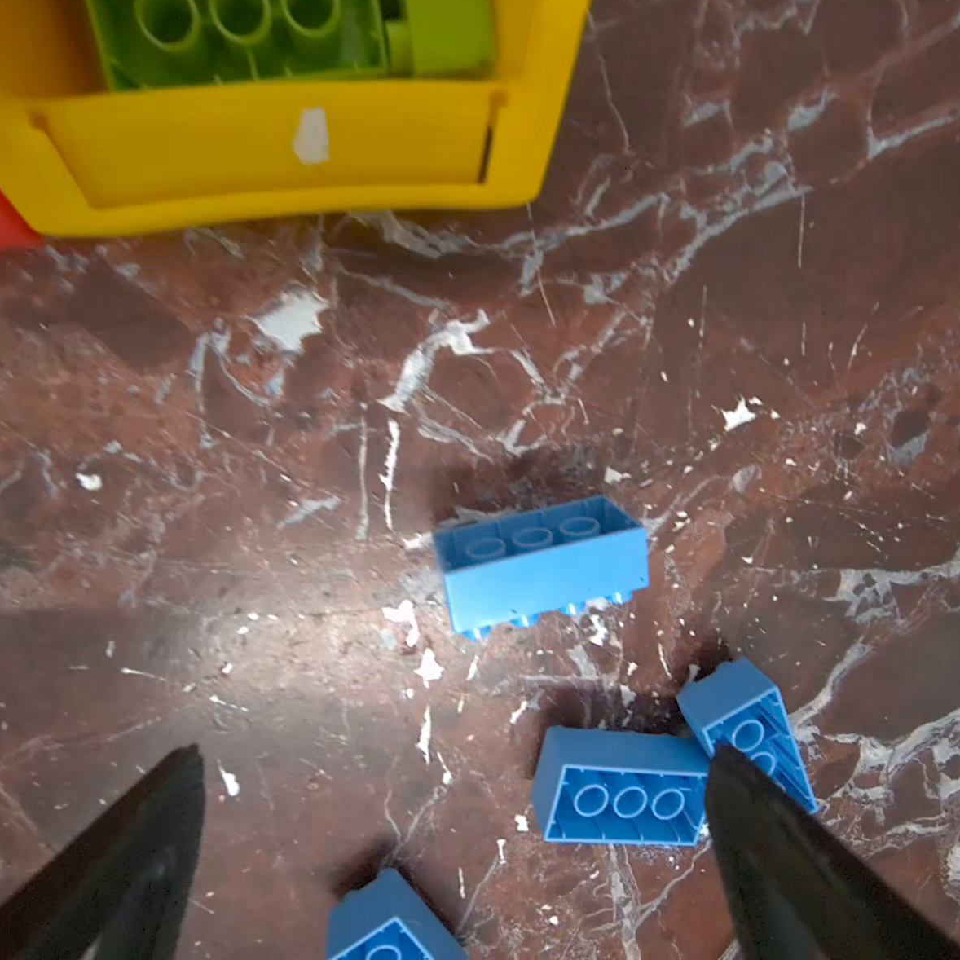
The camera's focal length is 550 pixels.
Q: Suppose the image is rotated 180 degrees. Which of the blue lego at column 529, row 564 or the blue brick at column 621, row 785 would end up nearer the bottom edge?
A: The blue lego.
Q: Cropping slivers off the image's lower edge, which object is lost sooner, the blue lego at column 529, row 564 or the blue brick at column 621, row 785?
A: The blue brick.
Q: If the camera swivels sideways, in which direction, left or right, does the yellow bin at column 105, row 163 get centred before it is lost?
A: Left.
